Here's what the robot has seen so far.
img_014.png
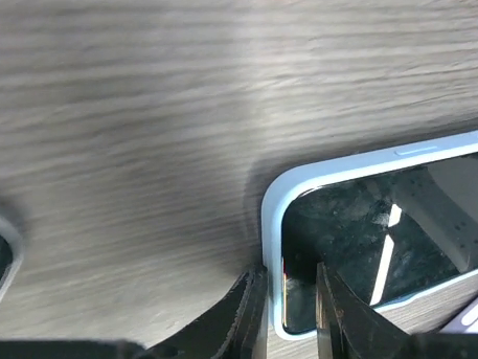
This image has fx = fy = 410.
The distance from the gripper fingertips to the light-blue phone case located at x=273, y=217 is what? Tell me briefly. The fingertips are 0.030 m from the light-blue phone case located at x=273, y=217.
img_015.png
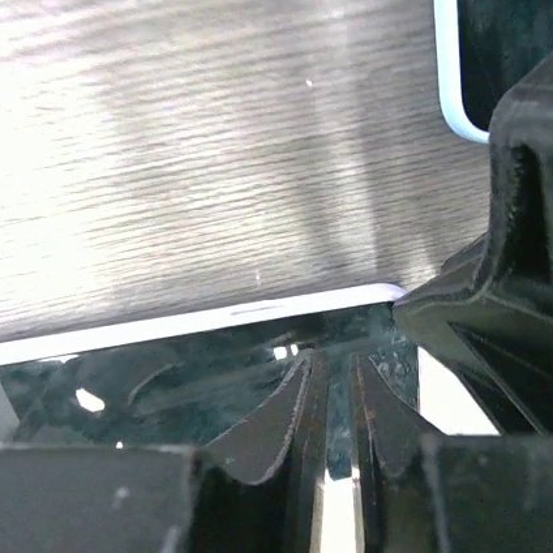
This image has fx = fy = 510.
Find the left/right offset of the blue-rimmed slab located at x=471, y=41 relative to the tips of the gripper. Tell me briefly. 0.038 m to the right, approximately.
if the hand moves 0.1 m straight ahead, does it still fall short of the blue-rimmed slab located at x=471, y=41 no
